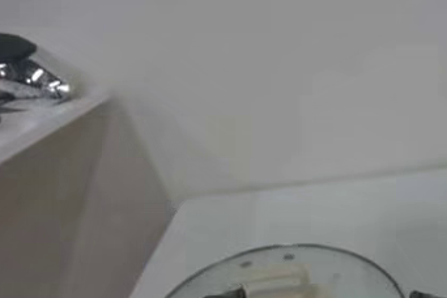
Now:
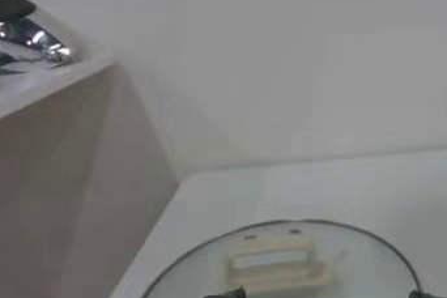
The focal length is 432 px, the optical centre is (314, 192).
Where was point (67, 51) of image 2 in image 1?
[66, 88]
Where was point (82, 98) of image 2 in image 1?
[80, 130]
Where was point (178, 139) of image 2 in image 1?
[173, 167]
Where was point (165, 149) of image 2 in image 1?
[161, 177]
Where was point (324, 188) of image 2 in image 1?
[316, 212]
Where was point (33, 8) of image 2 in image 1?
[34, 48]
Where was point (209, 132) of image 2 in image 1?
[204, 160]
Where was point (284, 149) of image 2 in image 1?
[276, 174]
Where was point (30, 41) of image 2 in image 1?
[30, 79]
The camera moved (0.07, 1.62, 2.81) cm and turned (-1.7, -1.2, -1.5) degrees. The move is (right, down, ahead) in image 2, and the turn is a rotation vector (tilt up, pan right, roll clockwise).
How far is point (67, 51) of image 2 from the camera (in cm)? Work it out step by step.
In image 1: (66, 88)
Lens distortion: small
With the camera's turn undone = (66, 88) rotated by (1.7, 1.2, 1.5) degrees = (79, 69)
Disparity in y = 69 − 51 = 18 px
Pixels from centre = 69 − 192 = -123 px
Depth = (focal length × move down − pixels from centre × move ahead) ÷ disparity = (432 × 1.62 − (-123) × 2.81) ÷ 18 = (699.84 − (-345.63)) ÷ 18 = 1045.47 ÷ 18 = 58.1 cm
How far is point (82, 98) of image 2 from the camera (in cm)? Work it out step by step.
In image 1: (80, 130)
Lens distortion: small
With the camera's turn undone = (80, 130) rotated by (1.7, 1.2, 1.5) degrees = (92, 112)
Disparity in y = 112 − 98 = 14 px
Pixels from centre = 112 − 192 = -80 px
Depth = (focal length × move down − pixels from centre × move ahead) ÷ disparity = (432 × 1.62 − (-80) × 2.81) ÷ 14 = (699.84 − (-224.8)) ÷ 14 = 924.64 ÷ 14 = 66.0 cm
